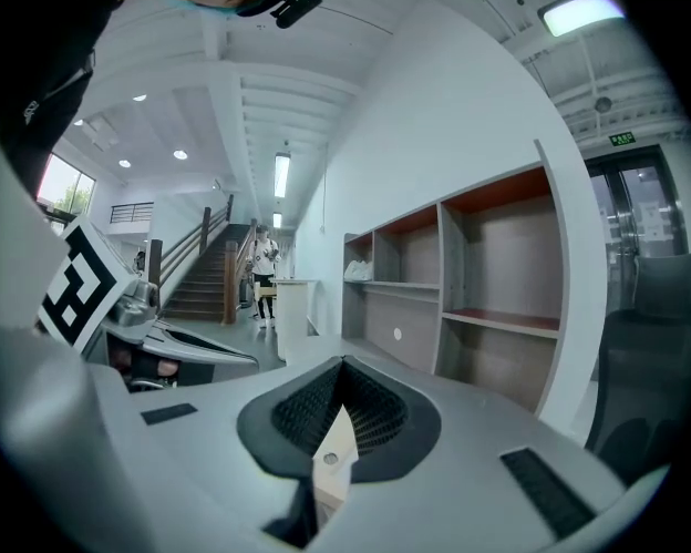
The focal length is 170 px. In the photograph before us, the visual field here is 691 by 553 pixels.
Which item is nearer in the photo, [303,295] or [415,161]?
[415,161]

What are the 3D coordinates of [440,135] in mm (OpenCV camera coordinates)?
(360, -530, 464)

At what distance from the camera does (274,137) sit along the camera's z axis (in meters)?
1.764

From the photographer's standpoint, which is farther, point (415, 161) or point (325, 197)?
point (325, 197)

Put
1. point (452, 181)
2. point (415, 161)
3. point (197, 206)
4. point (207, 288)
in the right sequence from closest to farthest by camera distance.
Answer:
point (452, 181) < point (415, 161) < point (207, 288) < point (197, 206)

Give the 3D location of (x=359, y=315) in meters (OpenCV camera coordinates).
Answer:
(0.082, 0.229, 0.960)

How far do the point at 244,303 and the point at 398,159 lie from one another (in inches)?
153.14

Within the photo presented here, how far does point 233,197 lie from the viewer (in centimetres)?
417.0

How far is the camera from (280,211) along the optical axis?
3.991 metres

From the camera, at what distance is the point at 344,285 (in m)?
0.941

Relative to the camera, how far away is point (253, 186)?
2.800m

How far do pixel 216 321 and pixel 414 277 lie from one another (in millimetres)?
3041

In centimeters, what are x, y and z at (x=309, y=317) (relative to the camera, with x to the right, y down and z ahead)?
(-55.2, 63.2, 247.3)

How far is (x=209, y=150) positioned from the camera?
2.291m

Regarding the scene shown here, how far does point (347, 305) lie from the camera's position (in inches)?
37.13

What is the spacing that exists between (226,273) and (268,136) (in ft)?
6.922

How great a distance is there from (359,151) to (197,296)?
348.2 centimetres

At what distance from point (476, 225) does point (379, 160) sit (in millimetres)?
743

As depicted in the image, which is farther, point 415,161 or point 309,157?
point 309,157

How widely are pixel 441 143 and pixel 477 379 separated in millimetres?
787

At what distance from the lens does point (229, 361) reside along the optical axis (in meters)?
0.113

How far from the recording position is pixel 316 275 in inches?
85.89

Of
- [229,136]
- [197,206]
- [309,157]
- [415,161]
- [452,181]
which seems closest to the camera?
[452,181]
